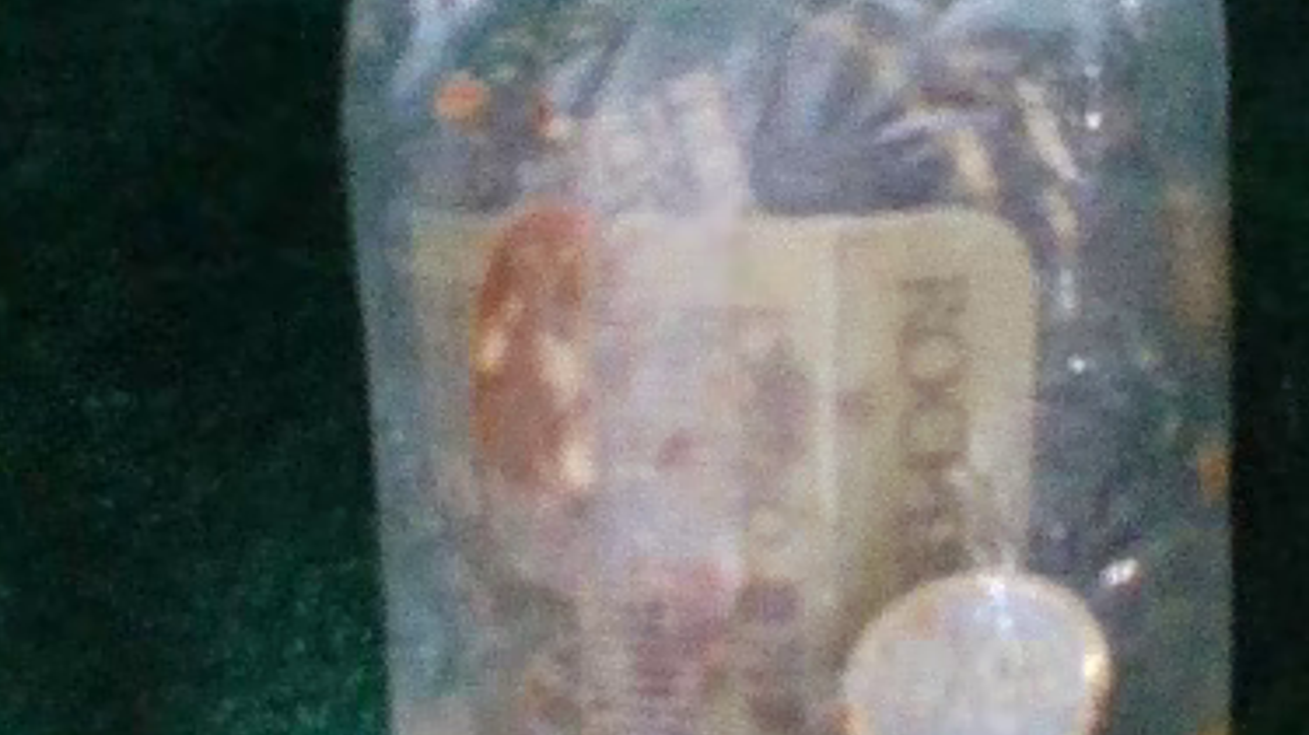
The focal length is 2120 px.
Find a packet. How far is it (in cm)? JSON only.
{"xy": [789, 180], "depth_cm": 9.9}
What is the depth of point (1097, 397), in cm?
10.1
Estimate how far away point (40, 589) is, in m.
0.14
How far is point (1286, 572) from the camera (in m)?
0.13
